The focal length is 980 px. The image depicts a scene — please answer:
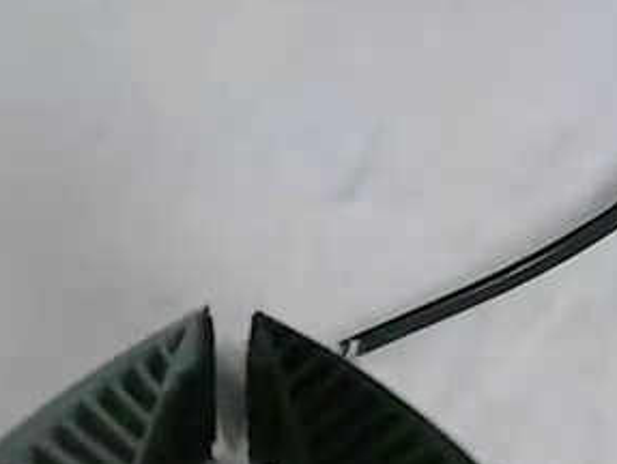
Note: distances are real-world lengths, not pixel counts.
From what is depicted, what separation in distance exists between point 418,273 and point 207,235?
45 millimetres

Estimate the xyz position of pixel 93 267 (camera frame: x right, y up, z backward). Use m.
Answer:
(-0.045, -0.007, -0.203)

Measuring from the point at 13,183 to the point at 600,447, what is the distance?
0.429ft

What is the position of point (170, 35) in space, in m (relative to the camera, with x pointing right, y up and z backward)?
(-0.034, 0.048, -0.233)

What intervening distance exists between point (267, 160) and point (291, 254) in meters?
0.025

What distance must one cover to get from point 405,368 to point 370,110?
6.2 centimetres

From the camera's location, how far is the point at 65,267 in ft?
0.667

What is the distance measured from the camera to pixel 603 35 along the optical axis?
237mm

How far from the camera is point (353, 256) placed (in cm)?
20.8

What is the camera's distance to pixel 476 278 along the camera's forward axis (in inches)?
7.94

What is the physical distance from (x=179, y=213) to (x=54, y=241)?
0.027m

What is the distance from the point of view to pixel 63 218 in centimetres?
20.9

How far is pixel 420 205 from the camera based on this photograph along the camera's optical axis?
0.214 m

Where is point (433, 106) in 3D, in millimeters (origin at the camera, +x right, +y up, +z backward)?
(29, 29, -226)

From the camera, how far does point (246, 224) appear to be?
20.8 cm

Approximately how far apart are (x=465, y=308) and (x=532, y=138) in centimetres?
5.1

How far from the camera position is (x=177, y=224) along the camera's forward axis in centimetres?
20.8

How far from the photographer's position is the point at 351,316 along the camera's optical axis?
0.200m
